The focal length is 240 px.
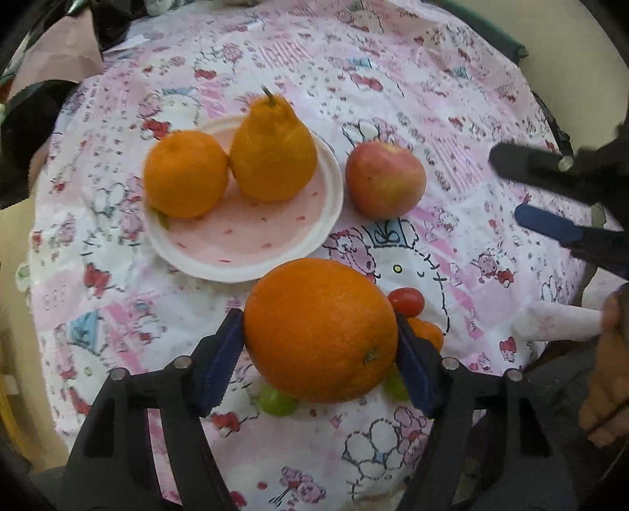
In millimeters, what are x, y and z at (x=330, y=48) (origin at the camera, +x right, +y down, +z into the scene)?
(27, -400, 352)

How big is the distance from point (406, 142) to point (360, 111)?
8.1cm

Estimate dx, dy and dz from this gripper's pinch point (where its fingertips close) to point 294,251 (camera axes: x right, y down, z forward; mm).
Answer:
(-18, -35, 69)

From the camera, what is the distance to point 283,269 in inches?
4.14

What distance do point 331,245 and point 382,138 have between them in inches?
6.74

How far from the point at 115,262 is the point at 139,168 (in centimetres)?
11.5

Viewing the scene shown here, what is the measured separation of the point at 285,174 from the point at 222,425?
21.4cm

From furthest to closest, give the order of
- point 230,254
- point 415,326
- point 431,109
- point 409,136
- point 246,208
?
point 431,109 > point 409,136 > point 246,208 > point 230,254 > point 415,326

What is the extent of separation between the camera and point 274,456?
5.63 inches

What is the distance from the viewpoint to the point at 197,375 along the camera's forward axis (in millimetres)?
66

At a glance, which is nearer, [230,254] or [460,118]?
[230,254]

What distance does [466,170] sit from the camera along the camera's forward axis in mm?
282

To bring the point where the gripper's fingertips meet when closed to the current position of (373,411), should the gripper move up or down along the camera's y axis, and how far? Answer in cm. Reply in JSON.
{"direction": "down", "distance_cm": 10.3}

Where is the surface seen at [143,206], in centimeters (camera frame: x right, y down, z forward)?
(-16.3, -4.3, 18.3)

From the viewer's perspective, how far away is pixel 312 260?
0.356ft

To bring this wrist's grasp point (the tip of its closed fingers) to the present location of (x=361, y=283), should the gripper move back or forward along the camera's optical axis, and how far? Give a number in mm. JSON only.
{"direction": "back", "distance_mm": 33}

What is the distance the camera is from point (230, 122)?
242mm

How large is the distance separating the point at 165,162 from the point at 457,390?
0.23 metres

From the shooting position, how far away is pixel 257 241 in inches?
8.57

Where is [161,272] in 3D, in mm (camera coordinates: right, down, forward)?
(-138, 19, 185)

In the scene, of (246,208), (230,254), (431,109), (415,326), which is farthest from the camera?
(431,109)

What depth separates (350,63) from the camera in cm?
33.7

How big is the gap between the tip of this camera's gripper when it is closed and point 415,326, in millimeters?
100

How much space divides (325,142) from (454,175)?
0.587 ft

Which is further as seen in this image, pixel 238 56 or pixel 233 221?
pixel 238 56

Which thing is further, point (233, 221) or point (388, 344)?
point (233, 221)

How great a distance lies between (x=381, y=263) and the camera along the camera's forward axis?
0.23m
